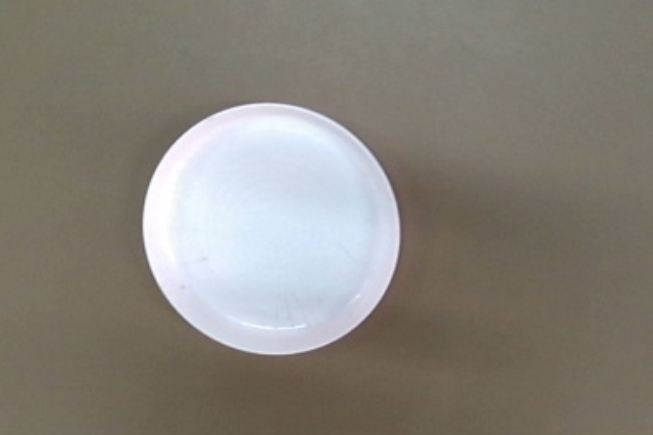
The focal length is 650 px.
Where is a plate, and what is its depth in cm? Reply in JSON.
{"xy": [272, 224], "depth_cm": 48.0}
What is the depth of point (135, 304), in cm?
51.0
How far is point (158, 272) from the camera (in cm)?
48.2
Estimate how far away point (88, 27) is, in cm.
45.4
